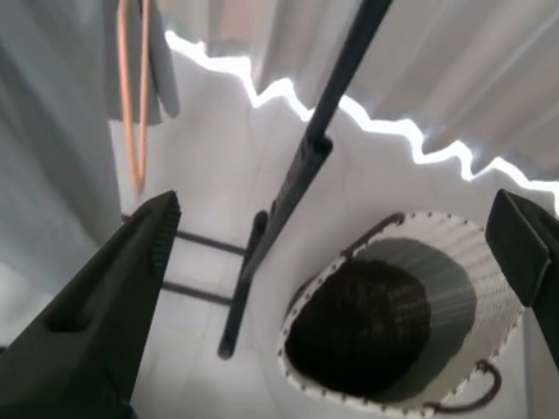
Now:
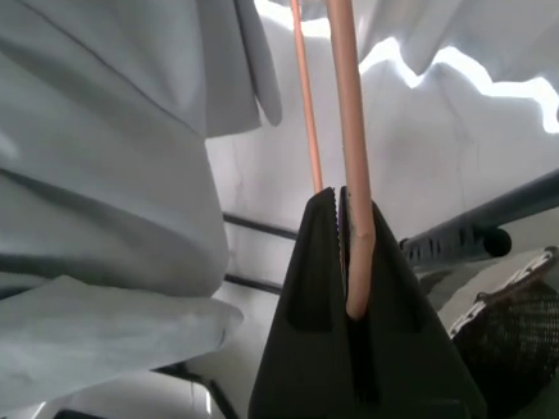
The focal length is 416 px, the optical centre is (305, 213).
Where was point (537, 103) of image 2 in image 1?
[407, 138]
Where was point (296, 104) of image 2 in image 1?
[201, 126]
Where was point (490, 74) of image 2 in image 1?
[368, 113]
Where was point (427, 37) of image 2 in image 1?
[314, 77]
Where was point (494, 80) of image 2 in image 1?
[371, 118]
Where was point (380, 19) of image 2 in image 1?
[274, 60]
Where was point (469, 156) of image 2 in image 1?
[352, 179]
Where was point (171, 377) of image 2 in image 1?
hidden
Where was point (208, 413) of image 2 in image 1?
hidden
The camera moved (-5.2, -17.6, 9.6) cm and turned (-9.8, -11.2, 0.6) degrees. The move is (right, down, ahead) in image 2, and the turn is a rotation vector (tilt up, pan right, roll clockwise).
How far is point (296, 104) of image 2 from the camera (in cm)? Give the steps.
Same point in image 1: (201, 126)
Lens distortion: small
Corrected for the turn = (201, 126) rotated by (9.8, 11.2, -0.6) degrees = (280, 53)
Shift in y = 53 − 104 = -51 px
Pixels from centre = 53 − 213 = -160 px
Depth = (focal length × move down − pixels from centre × move ahead) / shift = (416 × (-17.6) − (-160) × 9.6) / (-51) = (-7321.6 − (-1536)) / (-51) = -5785.6 / (-51) = 113.4 cm
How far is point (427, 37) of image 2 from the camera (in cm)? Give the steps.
Same point in image 1: (314, 77)
Lens distortion: small
Corrected for the turn = (314, 77) rotated by (9.8, 11.2, -0.6) degrees = (399, -13)
Shift in y = -13 − 37 = -50 px
Pixels from centre = -13 − 213 = -226 px
Depth = (focal length × move down − pixels from centre × move ahead) / shift = (416 × (-17.6) − (-226) × 9.6) / (-50) = (-7321.6 − (-2169.6)) / (-50) = -5152 / (-50) = 103.0 cm
